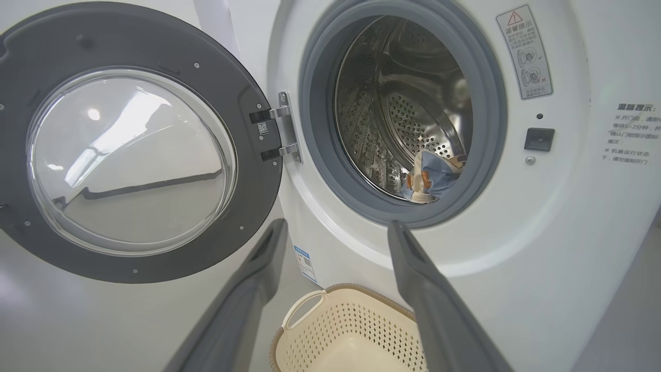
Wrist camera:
<question>How far off is the latch socket from whoever took this picture? If it isn't there, say n/a.</question>
<answer>24.1 cm</answer>
<question>Give the depth of the door hinge relative to the camera. If it isn't there, say n/a.</question>
<answer>51.3 cm</answer>
